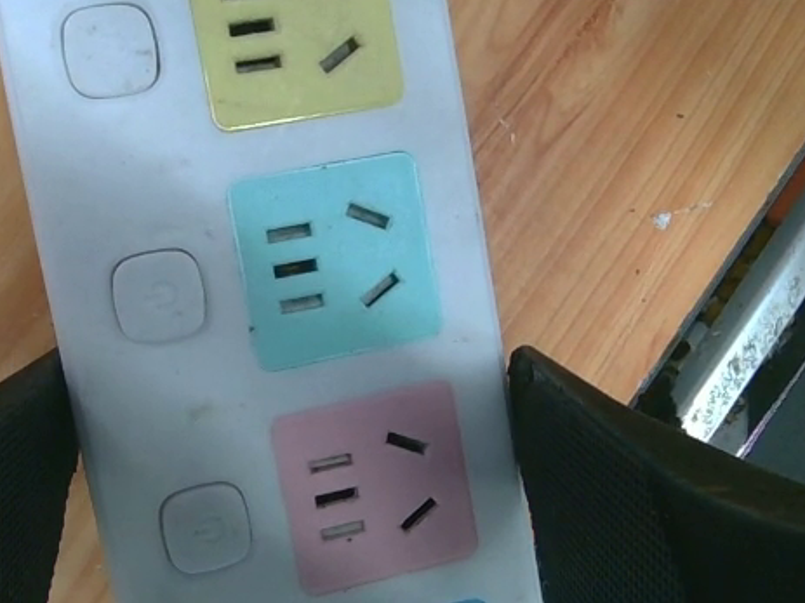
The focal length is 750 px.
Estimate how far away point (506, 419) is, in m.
0.136
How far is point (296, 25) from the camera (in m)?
0.126
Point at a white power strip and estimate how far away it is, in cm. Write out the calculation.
Location: (77, 242)
Edge pixels: (49, 299), (483, 215)
Apparent size = sqrt((483 - 49)^2 + (299 - 215)^2) = 442 px
Actual size: about 7.6 cm
Depth = focal length * actual size / apparent size = 750 * 7.6 / 442 = 12.9 cm
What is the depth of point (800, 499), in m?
0.078
